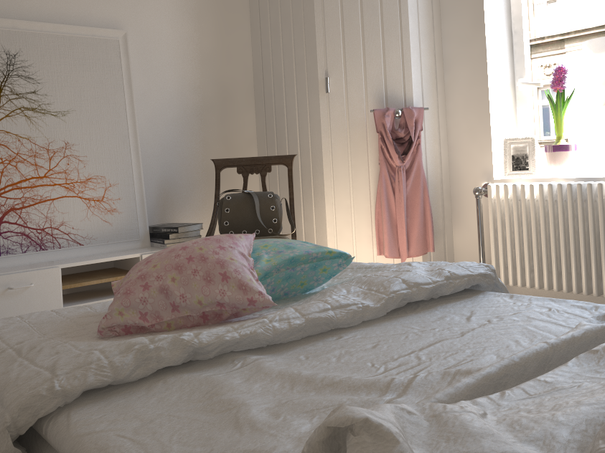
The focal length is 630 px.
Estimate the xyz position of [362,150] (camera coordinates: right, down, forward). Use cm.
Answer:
(33, -42, 347)

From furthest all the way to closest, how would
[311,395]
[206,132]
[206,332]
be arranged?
[206,132] > [206,332] > [311,395]

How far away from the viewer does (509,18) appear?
3494mm

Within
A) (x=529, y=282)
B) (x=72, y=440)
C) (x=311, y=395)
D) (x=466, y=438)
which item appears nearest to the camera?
(x=466, y=438)

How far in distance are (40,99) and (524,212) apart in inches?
95.8

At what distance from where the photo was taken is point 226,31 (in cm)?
376

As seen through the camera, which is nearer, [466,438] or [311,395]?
[466,438]

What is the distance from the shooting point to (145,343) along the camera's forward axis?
110 cm

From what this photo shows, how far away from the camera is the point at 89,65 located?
319cm

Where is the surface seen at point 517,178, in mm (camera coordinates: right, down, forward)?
(1143, -259, 3364)

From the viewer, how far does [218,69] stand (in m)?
3.74

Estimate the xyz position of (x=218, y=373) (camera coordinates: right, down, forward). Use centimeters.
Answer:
(-14, 25, 111)

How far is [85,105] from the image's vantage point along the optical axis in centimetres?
316

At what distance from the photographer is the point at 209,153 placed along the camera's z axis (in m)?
3.73

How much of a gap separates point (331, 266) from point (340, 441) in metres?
1.14

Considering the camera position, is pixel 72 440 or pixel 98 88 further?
pixel 98 88

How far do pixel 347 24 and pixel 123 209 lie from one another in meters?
1.57

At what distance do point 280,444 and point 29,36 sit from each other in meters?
2.81

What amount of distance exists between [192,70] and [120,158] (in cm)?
73

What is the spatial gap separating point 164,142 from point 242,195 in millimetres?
678

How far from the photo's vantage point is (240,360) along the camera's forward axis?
3.82 ft

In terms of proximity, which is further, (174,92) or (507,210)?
(174,92)

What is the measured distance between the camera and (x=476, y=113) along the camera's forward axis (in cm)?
346
